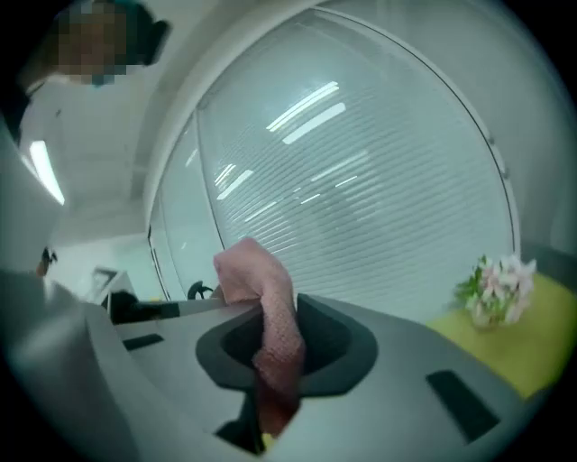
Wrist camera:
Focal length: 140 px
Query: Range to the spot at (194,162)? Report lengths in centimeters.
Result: 76.2cm.
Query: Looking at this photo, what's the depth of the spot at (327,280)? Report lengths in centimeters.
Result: 42.4cm.
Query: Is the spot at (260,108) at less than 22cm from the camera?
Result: No.
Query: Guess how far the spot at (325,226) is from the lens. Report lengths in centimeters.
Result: 40.6cm.
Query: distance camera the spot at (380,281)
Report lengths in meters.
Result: 0.342m.
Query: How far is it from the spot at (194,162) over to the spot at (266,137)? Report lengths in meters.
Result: 0.628m.
